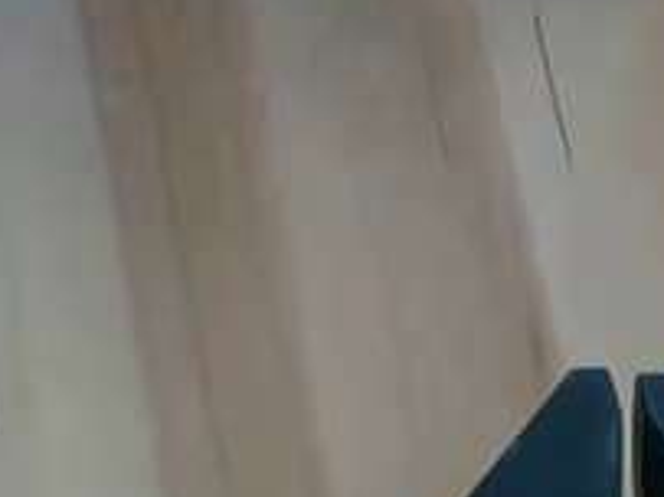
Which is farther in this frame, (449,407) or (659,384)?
(449,407)

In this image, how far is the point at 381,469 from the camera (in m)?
0.179

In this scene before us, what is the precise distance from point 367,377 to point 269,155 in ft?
0.145

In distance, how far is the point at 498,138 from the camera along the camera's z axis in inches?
7.75

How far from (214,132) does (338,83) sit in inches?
0.95

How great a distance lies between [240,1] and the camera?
0.206 meters

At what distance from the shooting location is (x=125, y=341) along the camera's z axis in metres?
0.186

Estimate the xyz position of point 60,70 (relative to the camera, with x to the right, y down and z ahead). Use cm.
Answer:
(-4.7, -3.2, 20.2)

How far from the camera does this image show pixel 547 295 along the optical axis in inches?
7.37

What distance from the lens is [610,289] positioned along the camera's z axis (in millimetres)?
187

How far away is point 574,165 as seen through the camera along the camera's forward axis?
0.195 m

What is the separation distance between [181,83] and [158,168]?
17mm

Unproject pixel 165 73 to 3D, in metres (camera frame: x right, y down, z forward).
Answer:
(-0.029, -0.032, 0.202)

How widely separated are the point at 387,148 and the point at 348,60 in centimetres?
1.9

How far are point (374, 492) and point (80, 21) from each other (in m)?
0.100

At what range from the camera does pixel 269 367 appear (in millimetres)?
184

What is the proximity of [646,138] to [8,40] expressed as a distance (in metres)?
0.117

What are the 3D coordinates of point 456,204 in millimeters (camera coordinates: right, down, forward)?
(23, -8, 193)

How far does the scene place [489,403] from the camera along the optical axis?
7.15 inches
